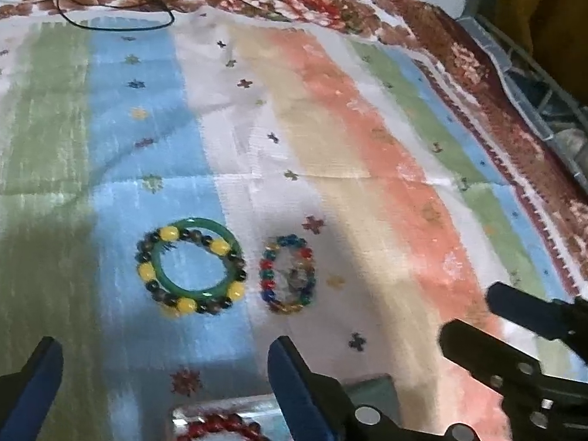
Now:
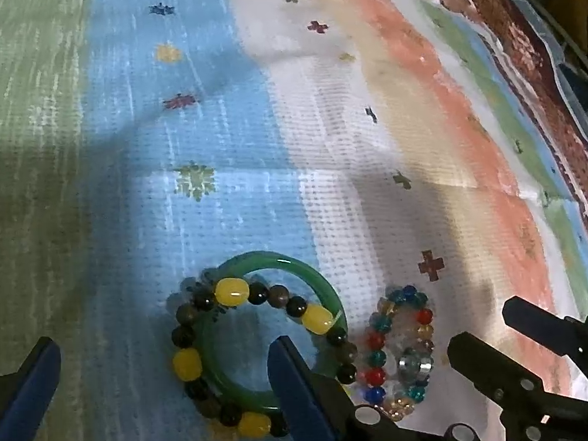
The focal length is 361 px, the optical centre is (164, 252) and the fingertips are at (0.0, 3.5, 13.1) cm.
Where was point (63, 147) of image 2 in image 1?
[77, 170]
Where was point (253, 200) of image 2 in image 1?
[186, 192]
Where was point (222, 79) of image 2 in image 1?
[171, 127]
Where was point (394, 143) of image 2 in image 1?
[292, 154]
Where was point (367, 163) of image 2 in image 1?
[265, 168]
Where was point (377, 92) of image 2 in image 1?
[284, 123]
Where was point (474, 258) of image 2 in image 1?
[359, 222]
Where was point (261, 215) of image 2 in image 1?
[190, 200]
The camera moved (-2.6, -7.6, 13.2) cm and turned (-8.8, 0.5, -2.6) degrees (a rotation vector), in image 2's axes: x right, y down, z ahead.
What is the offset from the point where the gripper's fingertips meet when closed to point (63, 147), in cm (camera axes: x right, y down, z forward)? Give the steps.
In image 1: (77, 170)
Lens distortion: small
Without the rotation = (77, 170) rotated by (8.8, -0.5, 2.6) degrees = (75, 105)
Shift in y = 105 - 147 = -42 px
Pixels from centre = 105 - 252 = -147 px
Depth = (focal length * move down - pixels from centre * move ahead) / shift = (361 * (-7.6) - (-147) * 13.2) / (-42) = (-2743.6 - (-1940.4)) / (-42) = -803.2 / (-42) = 19.1 cm
Right of the camera: about -5.7 cm
Down from the camera: about -5.9 cm
Offset = (right, down, depth) - fingertips = (-5.7, -5.9, 19.1) - (0.0, 3.5, 13.1) = (-5.7, -9.4, 6.0) cm
Is that point where the fingertips would close? no
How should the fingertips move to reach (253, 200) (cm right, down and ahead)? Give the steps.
In image 1: (186, 192)
Lens distortion: small
Without the rotation = (186, 192) rotated by (8.8, -0.5, 2.6) degrees = (188, 134)
Shift in y = 134 - 200 = -66 px
Pixels from centre = 134 - 252 = -118 px
Depth = (focal length * move down - pixels from centre * move ahead) / shift = (361 * (-7.6) - (-118) * 13.2) / (-66) = (-2743.6 - (-1557.6)) / (-66) = -1186 / (-66) = 18.0 cm
Right of the camera = (x - centre x) * depth / focal length = (253 - 164) * 18.0 / 361 = 4.4 cm
Down from the camera = (y - centre y) * depth / focal length = (200 - 252) * 18.0 / 361 = -2.6 cm
Offset = (right, down, depth) - fingertips = (4.4, -2.6, 18.0) - (0.0, 3.5, 13.1) = (4.4, -6.1, 4.9) cm
Is that point where the fingertips would close? no
